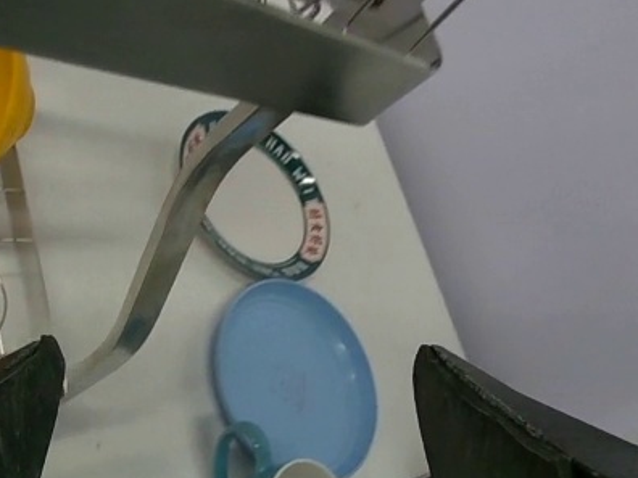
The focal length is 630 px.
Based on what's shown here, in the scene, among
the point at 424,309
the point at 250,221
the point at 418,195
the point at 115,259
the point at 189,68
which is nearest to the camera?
the point at 189,68

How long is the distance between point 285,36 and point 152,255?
181mm

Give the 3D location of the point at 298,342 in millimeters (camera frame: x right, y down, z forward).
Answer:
(-21, 104, 631)

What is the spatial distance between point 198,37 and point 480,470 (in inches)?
4.25

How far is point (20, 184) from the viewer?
0.492 meters

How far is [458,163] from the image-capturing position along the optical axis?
3.038ft

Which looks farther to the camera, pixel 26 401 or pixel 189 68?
pixel 189 68

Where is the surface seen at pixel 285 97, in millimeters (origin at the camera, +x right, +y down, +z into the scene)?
(-10, -40, 182)

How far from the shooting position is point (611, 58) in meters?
0.803

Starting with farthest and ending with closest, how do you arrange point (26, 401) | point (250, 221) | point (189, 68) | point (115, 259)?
1. point (250, 221)
2. point (115, 259)
3. point (189, 68)
4. point (26, 401)

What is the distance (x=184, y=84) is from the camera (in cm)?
15.9

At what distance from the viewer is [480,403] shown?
0.107m

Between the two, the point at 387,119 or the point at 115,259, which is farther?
the point at 387,119

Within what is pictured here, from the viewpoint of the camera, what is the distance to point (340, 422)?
62.3 centimetres

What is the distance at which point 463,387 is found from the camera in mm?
117

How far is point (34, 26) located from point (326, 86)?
0.084 metres

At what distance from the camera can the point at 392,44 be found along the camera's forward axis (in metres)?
0.215

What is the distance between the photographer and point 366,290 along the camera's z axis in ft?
2.500

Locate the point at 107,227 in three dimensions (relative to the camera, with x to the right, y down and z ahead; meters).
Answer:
(-0.184, -0.010, 0.536)

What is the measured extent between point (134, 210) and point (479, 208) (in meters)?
0.517

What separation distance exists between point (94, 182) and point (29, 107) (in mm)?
156

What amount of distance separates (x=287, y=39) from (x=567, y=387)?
2.550 feet

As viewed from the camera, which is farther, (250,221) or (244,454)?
(250,221)
